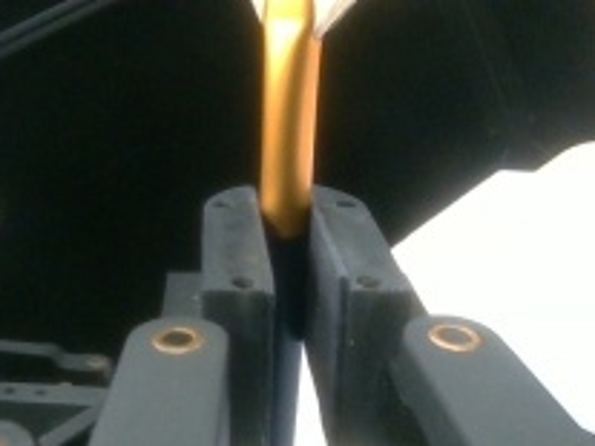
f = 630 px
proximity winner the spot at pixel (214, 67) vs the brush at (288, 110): brush at (288, 110)
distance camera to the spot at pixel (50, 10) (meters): 1.06
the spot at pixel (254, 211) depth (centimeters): 10
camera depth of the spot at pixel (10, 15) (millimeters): 1030
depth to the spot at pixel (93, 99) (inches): 44
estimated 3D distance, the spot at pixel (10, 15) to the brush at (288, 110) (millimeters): 1119
